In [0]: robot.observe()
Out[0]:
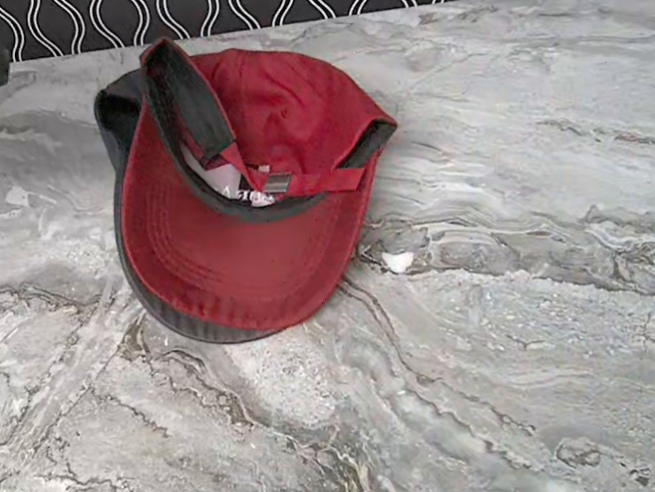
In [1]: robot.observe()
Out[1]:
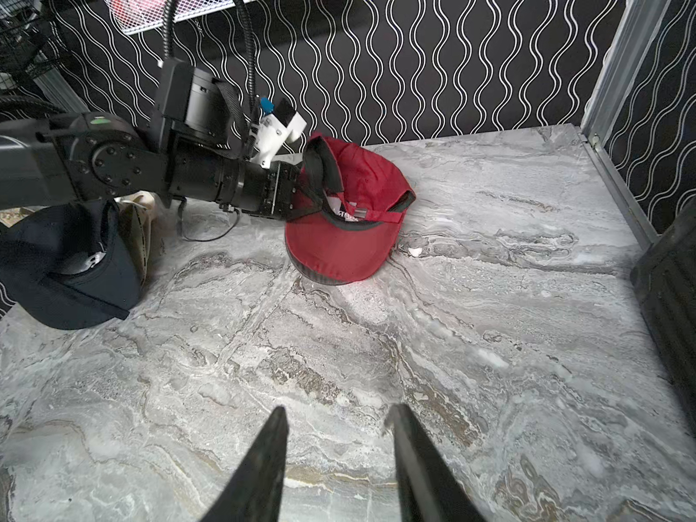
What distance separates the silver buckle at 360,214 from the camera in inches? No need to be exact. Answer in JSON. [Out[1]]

{"estimate_in": 19}

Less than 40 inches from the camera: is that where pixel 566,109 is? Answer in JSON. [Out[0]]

{"estimate": true}

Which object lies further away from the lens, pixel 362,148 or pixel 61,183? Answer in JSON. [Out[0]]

{"estimate": "pixel 61,183"}

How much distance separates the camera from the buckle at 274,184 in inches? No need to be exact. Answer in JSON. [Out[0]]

{"estimate_in": 20}

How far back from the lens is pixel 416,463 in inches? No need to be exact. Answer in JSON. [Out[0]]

{"estimate_in": 16}

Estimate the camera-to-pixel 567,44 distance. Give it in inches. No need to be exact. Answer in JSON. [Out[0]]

{"estimate_in": 25}

